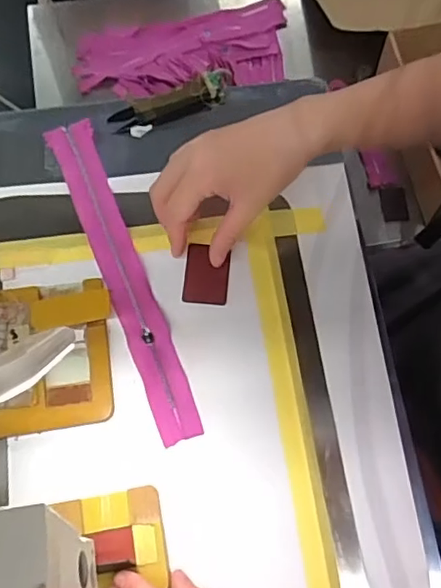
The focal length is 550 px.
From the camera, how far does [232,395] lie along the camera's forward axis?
40.4 centimetres

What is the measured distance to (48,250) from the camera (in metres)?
0.457

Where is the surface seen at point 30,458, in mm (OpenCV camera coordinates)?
(-137, 120, 396)

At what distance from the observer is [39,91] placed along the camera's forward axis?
91.5 cm

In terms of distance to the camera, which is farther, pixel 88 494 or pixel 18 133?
pixel 18 133

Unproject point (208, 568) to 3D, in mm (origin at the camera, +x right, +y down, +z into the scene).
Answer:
(-9, 189, 362)

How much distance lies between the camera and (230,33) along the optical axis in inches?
34.02

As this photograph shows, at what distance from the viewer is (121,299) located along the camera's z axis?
0.437 metres

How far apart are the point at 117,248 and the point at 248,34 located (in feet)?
1.831

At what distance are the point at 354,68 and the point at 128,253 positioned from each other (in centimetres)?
54.4

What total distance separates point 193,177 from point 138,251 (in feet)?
0.300

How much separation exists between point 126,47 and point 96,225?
1.683 ft

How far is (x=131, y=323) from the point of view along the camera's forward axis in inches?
16.85

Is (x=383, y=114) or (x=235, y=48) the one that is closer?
(x=383, y=114)

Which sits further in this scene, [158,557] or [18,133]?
[18,133]

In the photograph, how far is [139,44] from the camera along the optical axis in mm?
867

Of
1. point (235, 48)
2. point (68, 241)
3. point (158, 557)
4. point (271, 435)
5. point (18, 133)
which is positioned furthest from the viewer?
point (235, 48)

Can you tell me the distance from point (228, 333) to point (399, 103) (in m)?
0.209

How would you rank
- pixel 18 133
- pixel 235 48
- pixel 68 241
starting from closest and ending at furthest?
pixel 68 241 → pixel 18 133 → pixel 235 48

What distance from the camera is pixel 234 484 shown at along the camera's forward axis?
1.262ft

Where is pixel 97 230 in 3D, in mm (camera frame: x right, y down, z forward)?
(-100, -51, 460)

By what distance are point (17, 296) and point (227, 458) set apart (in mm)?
206

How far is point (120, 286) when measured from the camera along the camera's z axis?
441 millimetres
